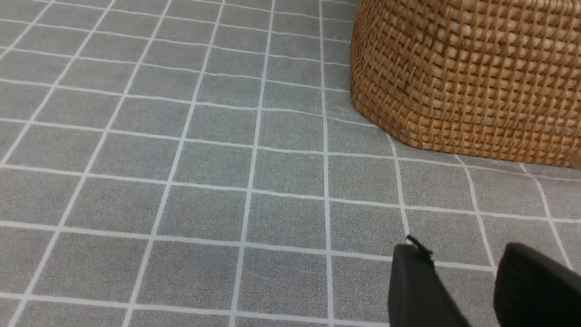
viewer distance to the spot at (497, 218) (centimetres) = 27.2
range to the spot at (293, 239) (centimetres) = 24.1
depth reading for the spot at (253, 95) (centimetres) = 33.0
